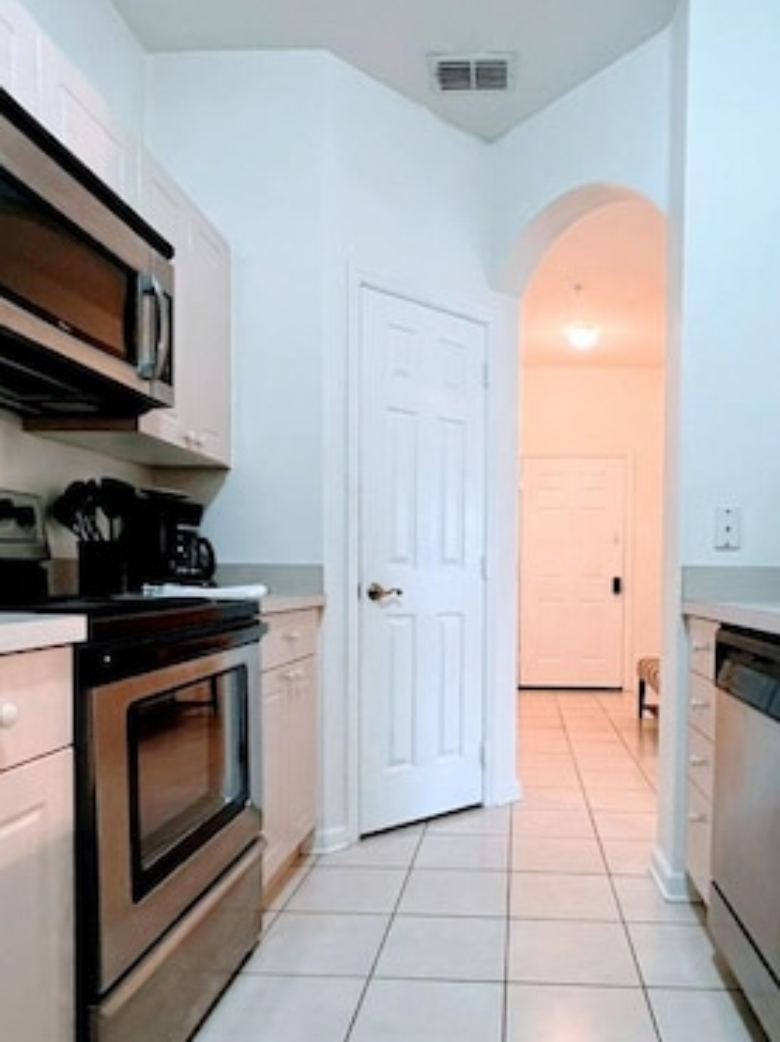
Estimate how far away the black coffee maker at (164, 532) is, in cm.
231.2
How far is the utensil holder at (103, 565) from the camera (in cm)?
211.7
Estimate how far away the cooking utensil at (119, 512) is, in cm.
217.4
